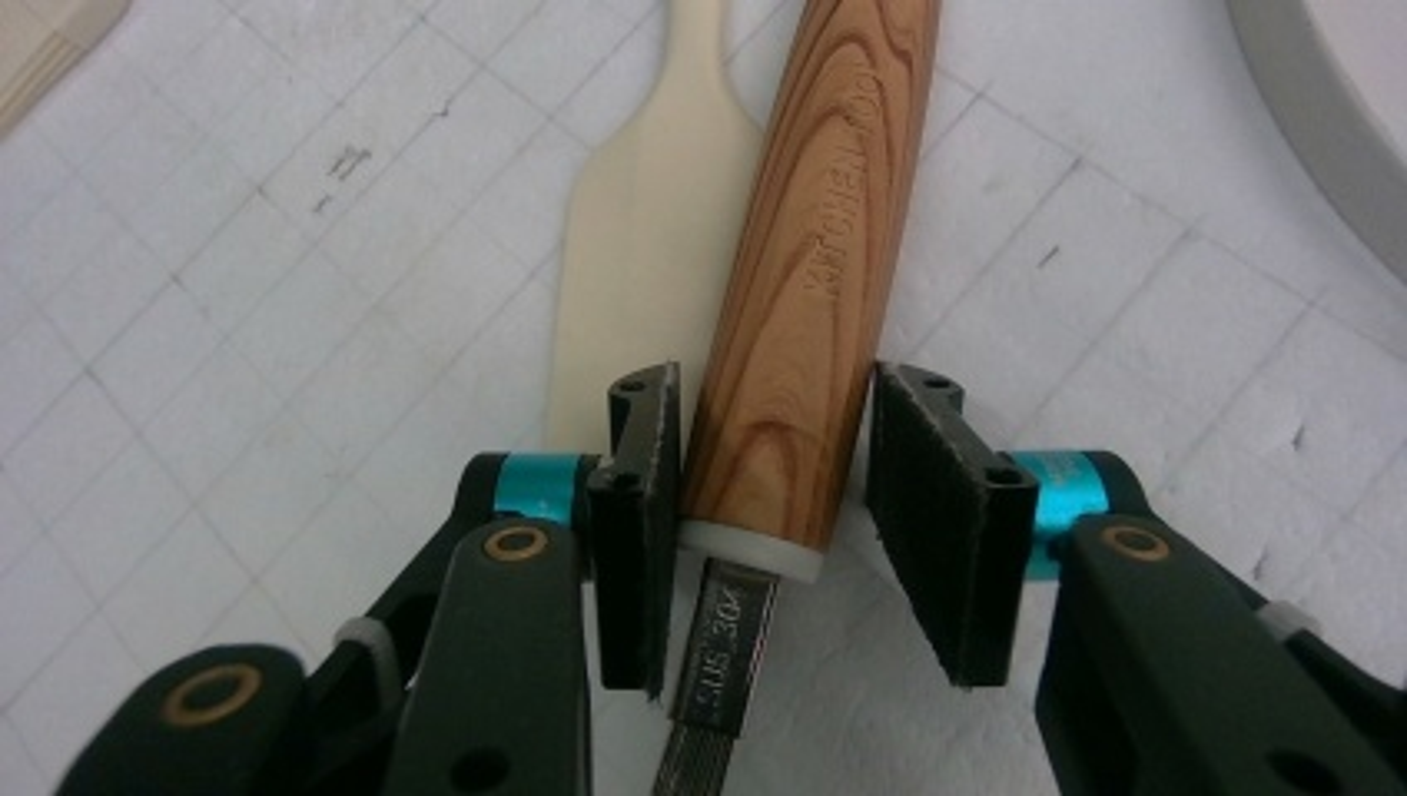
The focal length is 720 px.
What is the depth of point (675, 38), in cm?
12.9
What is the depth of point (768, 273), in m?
0.088
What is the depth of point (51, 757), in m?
0.122
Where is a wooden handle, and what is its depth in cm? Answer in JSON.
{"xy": [817, 250], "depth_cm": 8.8}
